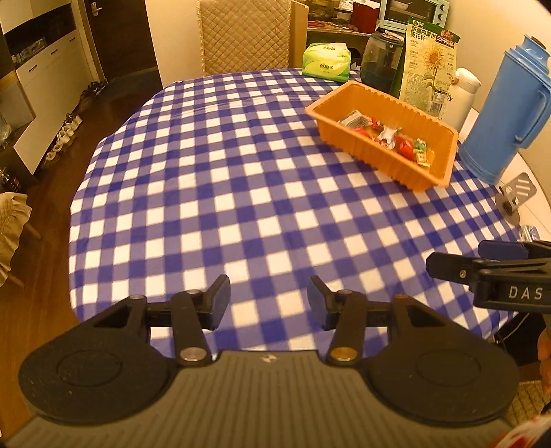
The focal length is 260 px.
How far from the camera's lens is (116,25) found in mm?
1902

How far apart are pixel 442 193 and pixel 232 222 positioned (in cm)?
38.0

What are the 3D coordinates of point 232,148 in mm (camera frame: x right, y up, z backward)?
(-65, 127, -452)

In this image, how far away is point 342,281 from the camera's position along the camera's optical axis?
31.1cm

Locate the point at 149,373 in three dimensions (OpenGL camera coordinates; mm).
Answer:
(-28, -37, -48)

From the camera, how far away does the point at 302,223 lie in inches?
14.23

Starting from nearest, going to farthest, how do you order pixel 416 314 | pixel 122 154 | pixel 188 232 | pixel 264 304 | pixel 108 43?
1. pixel 416 314
2. pixel 264 304
3. pixel 188 232
4. pixel 122 154
5. pixel 108 43

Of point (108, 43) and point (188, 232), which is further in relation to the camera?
point (108, 43)

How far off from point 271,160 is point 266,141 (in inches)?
2.12

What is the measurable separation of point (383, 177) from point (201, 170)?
0.314 m

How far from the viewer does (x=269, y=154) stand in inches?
17.31

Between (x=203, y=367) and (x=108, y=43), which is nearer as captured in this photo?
(x=203, y=367)

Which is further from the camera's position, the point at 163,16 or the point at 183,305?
the point at 163,16

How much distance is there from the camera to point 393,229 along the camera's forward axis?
0.355 metres

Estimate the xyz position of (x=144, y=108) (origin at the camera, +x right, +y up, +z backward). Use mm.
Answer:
(-314, 275, -553)

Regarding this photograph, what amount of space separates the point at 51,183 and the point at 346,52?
2.108 metres

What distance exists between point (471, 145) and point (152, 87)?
8.826 feet

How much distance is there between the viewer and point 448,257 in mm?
147

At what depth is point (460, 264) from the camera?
135 millimetres

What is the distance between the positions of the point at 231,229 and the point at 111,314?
0.283 m

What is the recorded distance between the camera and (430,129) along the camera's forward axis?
0.447 metres

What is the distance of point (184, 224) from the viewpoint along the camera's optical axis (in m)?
0.360

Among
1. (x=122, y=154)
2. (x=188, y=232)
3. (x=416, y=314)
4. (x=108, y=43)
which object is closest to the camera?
(x=416, y=314)
